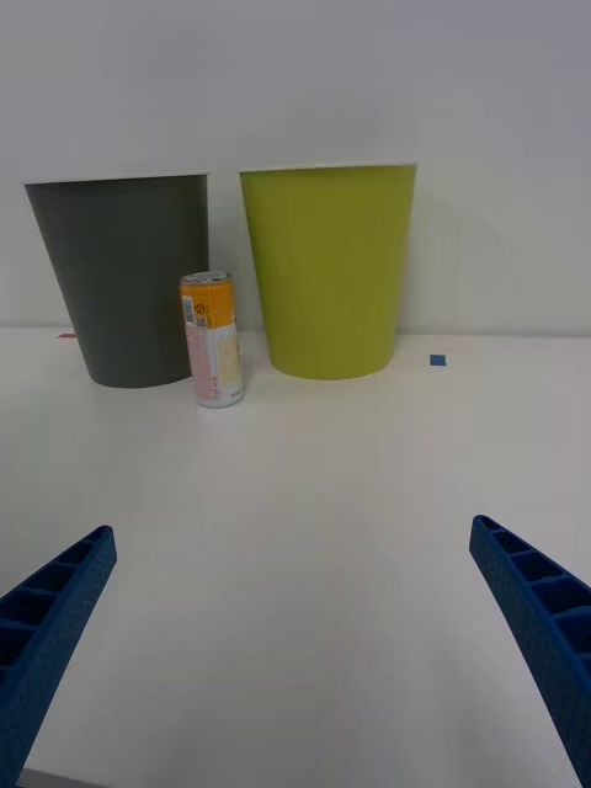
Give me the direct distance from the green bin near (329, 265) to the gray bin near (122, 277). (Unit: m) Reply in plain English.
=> About 0.218 metres apart.
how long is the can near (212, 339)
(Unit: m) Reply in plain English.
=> Maybe 0.138 metres.
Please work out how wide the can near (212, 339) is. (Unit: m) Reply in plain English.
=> Maybe 0.049 metres.
